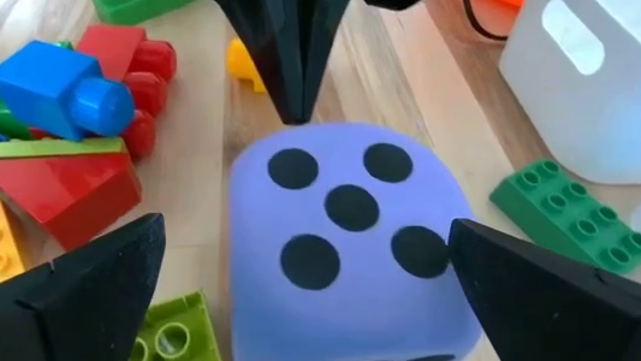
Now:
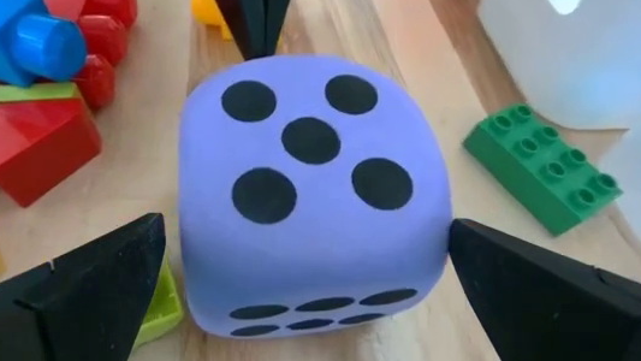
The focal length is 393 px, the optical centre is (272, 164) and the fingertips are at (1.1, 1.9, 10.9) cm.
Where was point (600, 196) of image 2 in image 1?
[634, 255]
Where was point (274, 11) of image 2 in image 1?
[311, 79]
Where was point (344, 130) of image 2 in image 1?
[382, 198]
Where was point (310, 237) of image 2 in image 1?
[352, 304]
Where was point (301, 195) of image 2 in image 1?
[344, 262]
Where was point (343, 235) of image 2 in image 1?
[386, 302]
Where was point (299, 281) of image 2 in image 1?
[345, 345]
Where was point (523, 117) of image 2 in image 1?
[551, 173]
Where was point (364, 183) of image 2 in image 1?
[403, 251]
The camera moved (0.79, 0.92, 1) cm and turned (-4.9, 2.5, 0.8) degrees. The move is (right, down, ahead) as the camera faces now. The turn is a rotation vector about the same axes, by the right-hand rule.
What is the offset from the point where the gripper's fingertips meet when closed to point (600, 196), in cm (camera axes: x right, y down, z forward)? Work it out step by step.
Match in image 1: (634, 255)
Lens distortion: small
With the camera's turn undone = (634, 255) rotated by (4.9, -2.5, -0.8) degrees = (599, 213)
Shift in y = 213 - 196 = 17 px
Pixels from centre = 213 - 164 = 49 px
Depth = (focal length · move down - pixels from centre · move ahead) / shift = (393 · 0.92 - 49 · 1) / 17 = (361.56 - 49) / 17 = 312.56 / 17 = 18.4 cm
Right of the camera ≈ 15.6 cm
Down from the camera ≈ 1.5 cm
From the fingertips = (right, down, depth) - fingertips = (15.6, 1.5, 18.4) - (1.1, 1.9, 10.9) = (14.5, -0.4, 7.5) cm
Would the fingertips close on that exact spot? no
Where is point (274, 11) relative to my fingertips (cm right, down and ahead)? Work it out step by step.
Match in image 1: (311, 79)
Lens distortion: small
With the camera's turn undone = (311, 79) rotated by (4.9, -2.5, -0.8) degrees = (293, 43)
Shift in y = 43 - 11 = 32 px
Pixels from centre = 43 - 164 = -121 px
Depth = (focal length · move down - pixels from centre · move ahead) / shift = (393 · 0.92 - (-121) · 1) / 32 = (361.56 - (-121)) / 32 = 482.56 / 32 = 15.1 cm
Right of the camera = (x - centre x) · depth / focal length = (274 - 272) · 15.1 / 393 = 0.1 cm
Down from the camera = (y - centre y) · depth / focal length = (11 - 164) · 15.1 / 393 = -5.9 cm
From the fingertips = (right, down, depth) - fingertips = (0.1, -5.9, 15.1) - (1.1, 1.9, 10.9) = (-1.0, -7.8, 4.2) cm
Would the fingertips close on that exact spot? no
